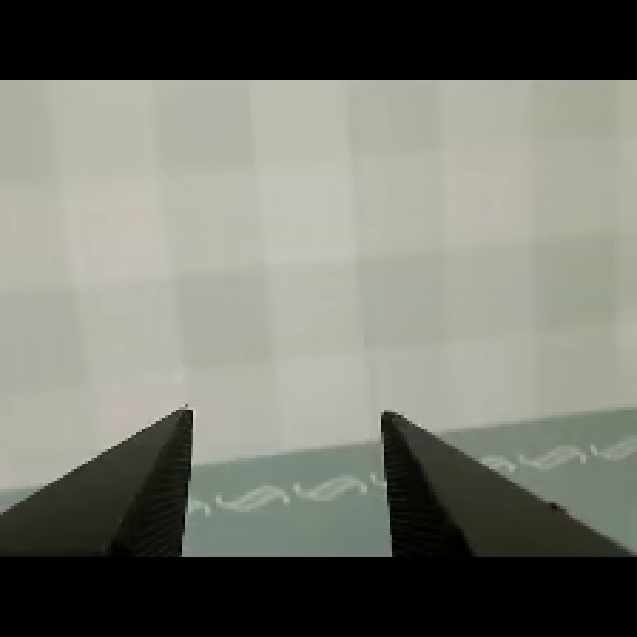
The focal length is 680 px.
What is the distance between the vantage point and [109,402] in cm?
28.5

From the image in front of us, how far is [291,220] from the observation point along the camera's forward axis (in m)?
0.281

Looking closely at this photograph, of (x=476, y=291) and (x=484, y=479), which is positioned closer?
(x=484, y=479)

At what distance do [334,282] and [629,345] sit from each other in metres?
0.142

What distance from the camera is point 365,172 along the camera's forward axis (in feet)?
0.922

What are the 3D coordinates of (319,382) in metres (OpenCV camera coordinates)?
(0.010, 0.023, 0.296)

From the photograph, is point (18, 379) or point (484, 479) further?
point (18, 379)

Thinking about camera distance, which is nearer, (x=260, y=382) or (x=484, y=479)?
(x=484, y=479)

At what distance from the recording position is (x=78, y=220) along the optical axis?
0.269m

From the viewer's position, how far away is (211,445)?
0.294 meters

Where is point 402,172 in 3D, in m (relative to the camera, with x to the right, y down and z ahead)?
(0.044, -0.065, 0.283)

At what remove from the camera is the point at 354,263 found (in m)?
0.288

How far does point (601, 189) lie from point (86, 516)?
0.281 meters

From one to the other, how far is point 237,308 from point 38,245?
8.2cm

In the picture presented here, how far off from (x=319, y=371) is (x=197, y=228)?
3.13 inches

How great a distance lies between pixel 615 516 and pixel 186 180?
0.252m

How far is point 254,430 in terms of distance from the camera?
29.6 cm

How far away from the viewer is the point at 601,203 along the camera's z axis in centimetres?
29.8

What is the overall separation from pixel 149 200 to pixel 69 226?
1.29 inches

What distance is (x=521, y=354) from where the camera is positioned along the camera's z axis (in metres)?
0.306

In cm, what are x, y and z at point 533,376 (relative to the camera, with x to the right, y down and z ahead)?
(10.7, 2.1, 30.9)
